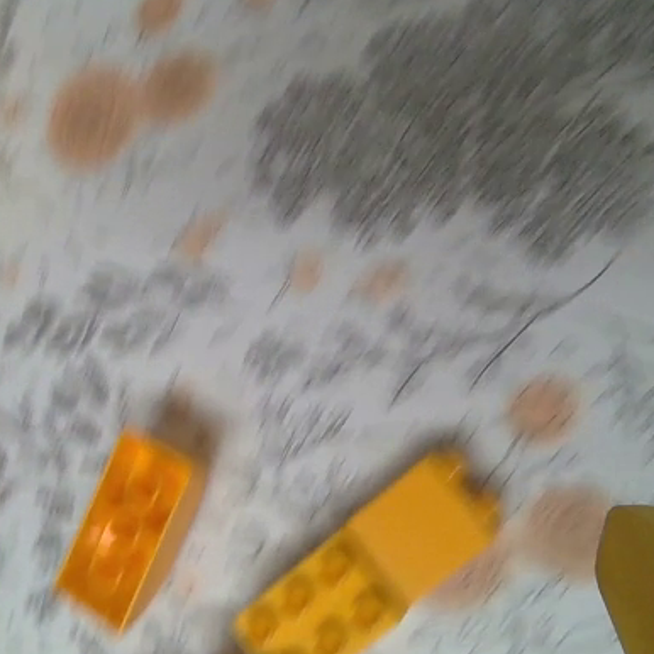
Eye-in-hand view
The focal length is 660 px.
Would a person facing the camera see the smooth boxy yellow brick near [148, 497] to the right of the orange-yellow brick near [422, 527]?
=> Yes
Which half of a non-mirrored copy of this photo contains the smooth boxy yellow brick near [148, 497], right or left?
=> Left
